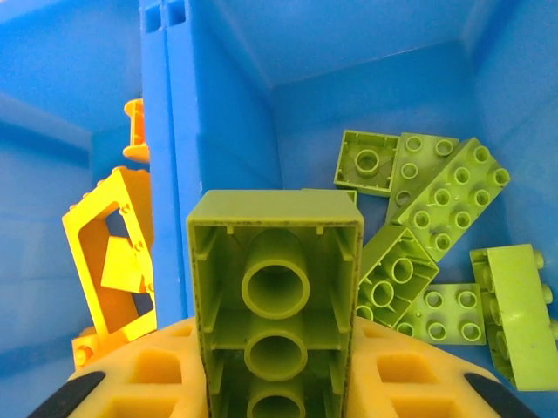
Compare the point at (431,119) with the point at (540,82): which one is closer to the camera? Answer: point at (540,82)
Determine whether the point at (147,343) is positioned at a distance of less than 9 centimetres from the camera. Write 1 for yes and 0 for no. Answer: 1
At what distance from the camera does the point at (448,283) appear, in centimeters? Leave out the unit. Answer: 18.8
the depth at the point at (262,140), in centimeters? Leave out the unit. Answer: 19.2
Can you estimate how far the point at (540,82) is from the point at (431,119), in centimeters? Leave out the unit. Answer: 6.4
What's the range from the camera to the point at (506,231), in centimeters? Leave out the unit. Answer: 18.6
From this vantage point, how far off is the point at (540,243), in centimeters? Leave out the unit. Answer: 16.3
